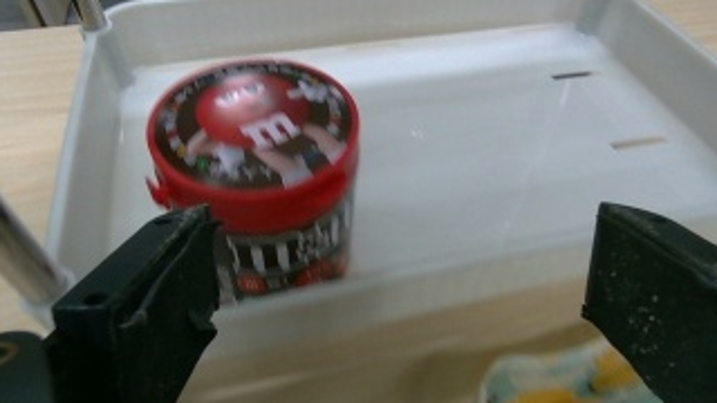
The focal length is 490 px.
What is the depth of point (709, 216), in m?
0.186
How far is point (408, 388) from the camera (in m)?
0.207
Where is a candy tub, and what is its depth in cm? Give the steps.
Location: (252, 164)
Edges: (158, 177), (352, 184)
Apparent span = sqrt((352 - 158)^2 + (184 - 177)^2) = 194 px
Physical span ≈ 5.5 cm
Distance from the camera = focal length * physical span / apparent span = 490 * 5.5 / 194 = 13.9 cm
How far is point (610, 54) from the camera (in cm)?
31.7
